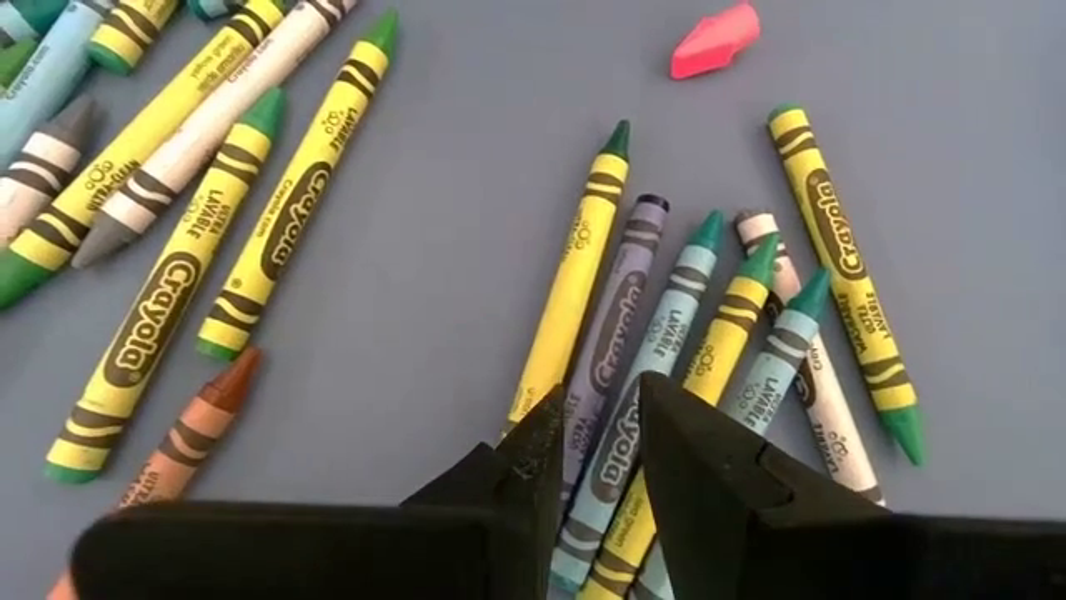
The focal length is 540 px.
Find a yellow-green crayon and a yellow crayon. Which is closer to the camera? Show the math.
Yellow-green crayon: at (890, 385), depth ≈ 12.3 cm
Yellow crayon: at (90, 434), depth ≈ 10.2 cm
Comparison: 10.2 < 12.3
Answer: yellow crayon
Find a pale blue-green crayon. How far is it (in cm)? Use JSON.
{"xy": [605, 480], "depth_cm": 11.1}
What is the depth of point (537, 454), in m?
0.070
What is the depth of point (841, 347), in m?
0.131
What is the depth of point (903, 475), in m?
0.126
